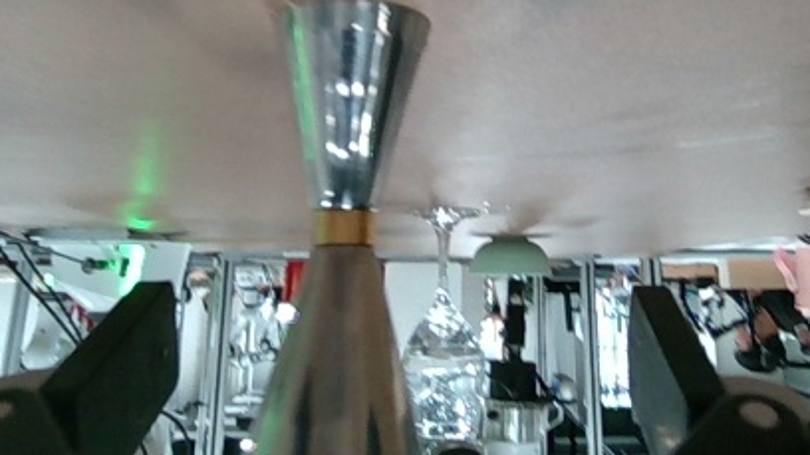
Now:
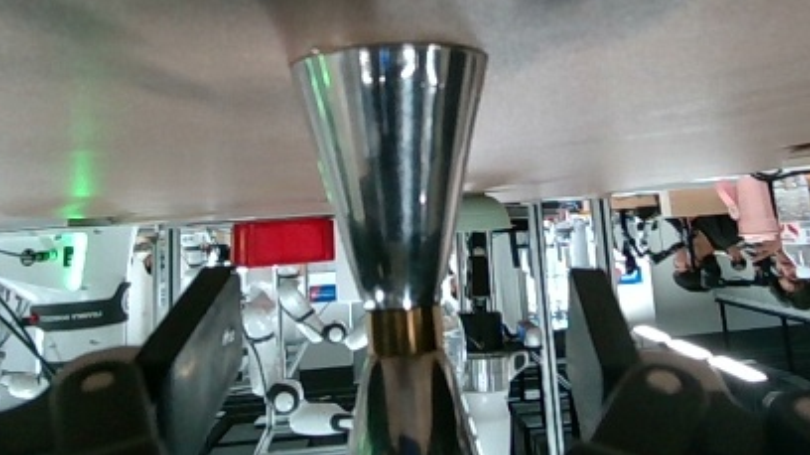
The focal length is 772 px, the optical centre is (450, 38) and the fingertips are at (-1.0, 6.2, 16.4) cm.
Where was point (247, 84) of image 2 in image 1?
[246, 38]
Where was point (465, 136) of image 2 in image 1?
[406, 85]
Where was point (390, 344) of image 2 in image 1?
[326, 238]
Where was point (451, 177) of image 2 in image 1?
[391, 116]
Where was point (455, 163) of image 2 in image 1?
[396, 107]
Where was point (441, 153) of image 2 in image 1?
[383, 94]
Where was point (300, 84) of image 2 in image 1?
[280, 34]
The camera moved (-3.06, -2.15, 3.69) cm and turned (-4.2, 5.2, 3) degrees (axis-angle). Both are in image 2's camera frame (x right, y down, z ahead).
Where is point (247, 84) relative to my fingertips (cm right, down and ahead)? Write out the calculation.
Match in image 1: (246, 38)
Lens distortion: small
Without the rotation = (246, 38) rotated by (4.2, -5.2, -3) degrees = (167, -7)
Disparity in y = -7 − 84 = -91 px
Pixels from centre = -7 − 38 = -45 px
Depth = (focal length × move down − pixels from centre × move ahead) ÷ disparity = (772 × (-2.15) − (-45) × 3.69) ÷ (-91) = (-1659.8 − (-166.05)) ÷ (-91) = -1493.75 ÷ (-91) = 16.4 cm
Right of the camera = (x − centre x) × depth ÷ focal length = (247 − 450) × 16.4 ÷ 772 = -4.3 cm
Down from the camera = (y − centre y) × depth ÷ focal length = (84 − 38) × 16.4 ÷ 772 = 1.0 cm
Offset = (right, down, depth) − fingertips = (-4.3, 1.0, 16.4) − (-1.0, 6.2, 16.4) = (-3.3, -5.2, 0.0) cm
Between the fingers? no
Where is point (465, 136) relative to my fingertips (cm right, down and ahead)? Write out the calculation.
Match in image 1: (406, 85)
Lens distortion: small
Without the rotation = (406, 85) rotated by (4.2, -5.2, -3) degrees = (336, 33)
Disparity in x = 336 − 465 = -129 px
Pixels from centre = 336 − 450 = -114 px
Depth = (focal length × move right − pixels from centre × move ahead) ÷ disparity = (772 × (-3.06) − (-114) × 3.69) ÷ (-129) = (-2362.32 − (-420.66)) ÷ (-129) = -1941.66 ÷ (-129) = 15.1 cm
Right of the camera = (x − centre x) × depth ÷ focal length = (465 − 450) × 15.1 ÷ 772 = 0.3 cm
Down from the camera = (y − centre y) × depth ÷ focal length = (136 − 38) × 15.1 ÷ 772 = 1.9 cm
Offset = (right, down, depth) − fingertips = (0.3, 1.9, 15.1) − (-1.0, 6.2, 16.4) = (1.3, -4.3, -1.3) cm
Between the fingers? no
